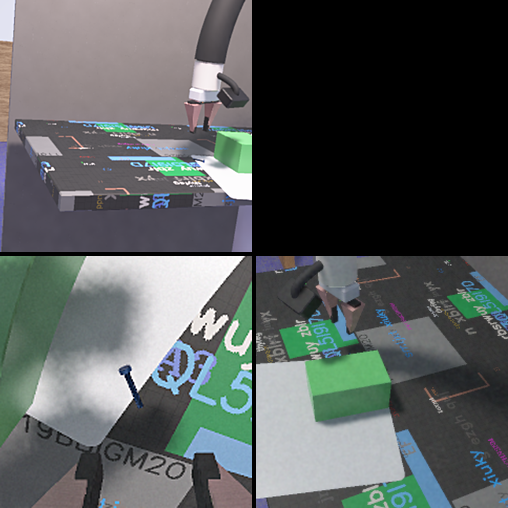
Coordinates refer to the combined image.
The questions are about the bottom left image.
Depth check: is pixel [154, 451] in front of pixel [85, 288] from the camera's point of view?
no

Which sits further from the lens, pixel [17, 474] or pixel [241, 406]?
pixel [17, 474]

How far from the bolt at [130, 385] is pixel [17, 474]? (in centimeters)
approx. 13.1 centimeters

